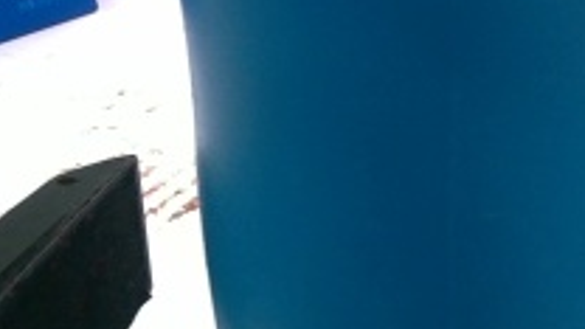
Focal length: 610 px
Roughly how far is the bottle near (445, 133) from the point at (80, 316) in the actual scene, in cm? 5.7 cm
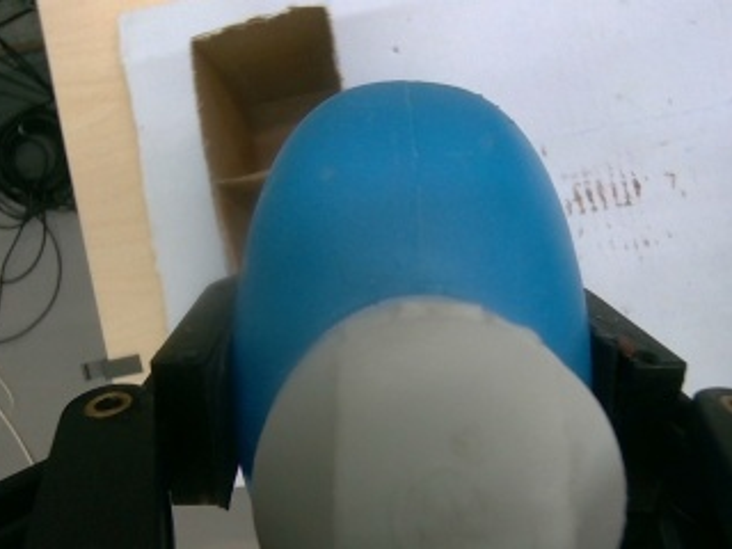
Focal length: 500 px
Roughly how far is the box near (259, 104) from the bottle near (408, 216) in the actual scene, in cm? 46.2 cm
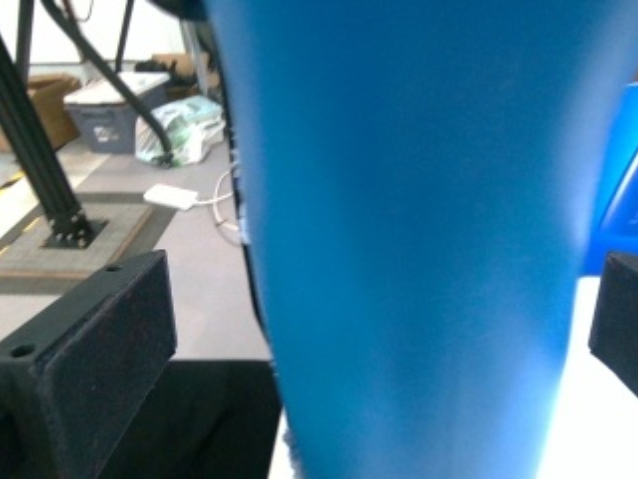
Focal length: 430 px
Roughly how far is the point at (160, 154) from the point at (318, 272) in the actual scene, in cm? 219.1 cm
